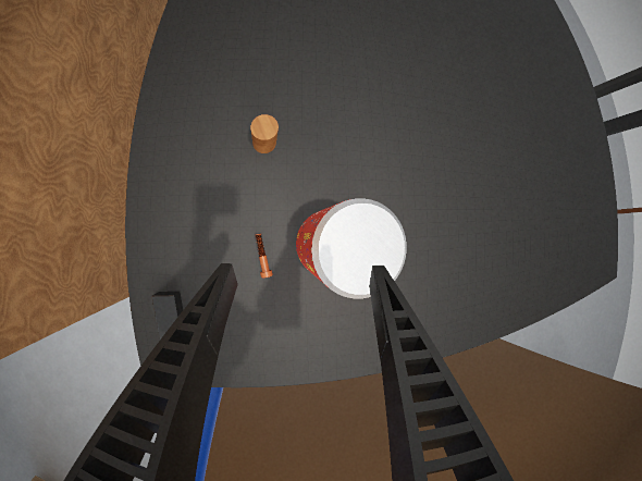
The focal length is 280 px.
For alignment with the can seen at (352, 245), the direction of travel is right.
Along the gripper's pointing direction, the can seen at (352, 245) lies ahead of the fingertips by 6.4 centimeters.
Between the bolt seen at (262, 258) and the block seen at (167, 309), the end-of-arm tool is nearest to the bolt.
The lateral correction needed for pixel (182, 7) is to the left.
